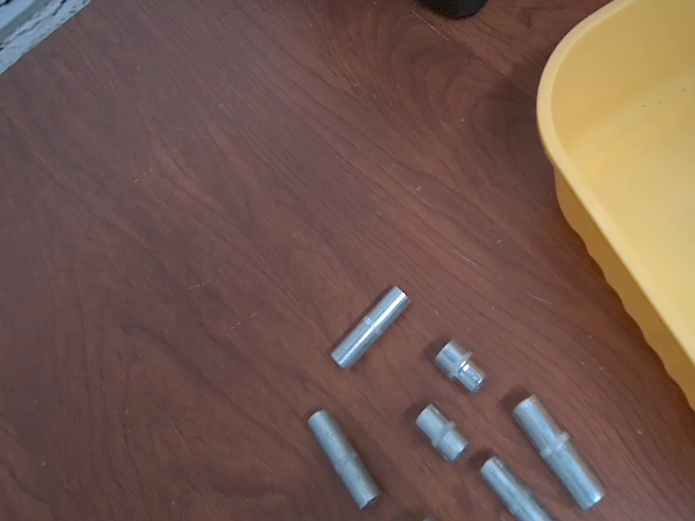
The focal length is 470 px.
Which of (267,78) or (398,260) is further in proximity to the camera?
(267,78)

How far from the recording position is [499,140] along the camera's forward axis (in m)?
0.259

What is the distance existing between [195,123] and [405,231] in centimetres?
17.3

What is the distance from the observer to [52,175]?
383 millimetres

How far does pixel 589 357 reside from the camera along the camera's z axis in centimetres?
19.9

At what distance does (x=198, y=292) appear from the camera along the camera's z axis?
297 millimetres

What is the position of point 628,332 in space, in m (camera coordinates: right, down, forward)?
(0.131, 0.031, 0.195)

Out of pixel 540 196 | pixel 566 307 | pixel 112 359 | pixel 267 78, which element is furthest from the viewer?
pixel 267 78

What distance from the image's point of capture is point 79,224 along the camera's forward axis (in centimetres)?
35.4

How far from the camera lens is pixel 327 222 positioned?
282 mm

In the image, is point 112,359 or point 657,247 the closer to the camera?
point 657,247

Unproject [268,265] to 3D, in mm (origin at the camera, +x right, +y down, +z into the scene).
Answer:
(-41, 3, 287)

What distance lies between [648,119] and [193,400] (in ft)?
0.926

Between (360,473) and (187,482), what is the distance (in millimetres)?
95

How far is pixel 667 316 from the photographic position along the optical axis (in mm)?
139

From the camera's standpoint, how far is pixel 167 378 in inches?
11.16

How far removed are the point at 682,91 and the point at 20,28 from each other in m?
0.477

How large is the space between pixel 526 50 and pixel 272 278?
19.7cm

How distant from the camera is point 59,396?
0.307m

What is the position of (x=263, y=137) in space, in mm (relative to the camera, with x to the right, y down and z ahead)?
(-49, -73, 325)

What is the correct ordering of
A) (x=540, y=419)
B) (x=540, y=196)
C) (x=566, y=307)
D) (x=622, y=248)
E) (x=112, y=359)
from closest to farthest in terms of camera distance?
(x=622, y=248)
(x=540, y=419)
(x=566, y=307)
(x=540, y=196)
(x=112, y=359)

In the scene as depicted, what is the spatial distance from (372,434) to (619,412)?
4.58 inches

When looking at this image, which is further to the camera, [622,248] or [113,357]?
[113,357]
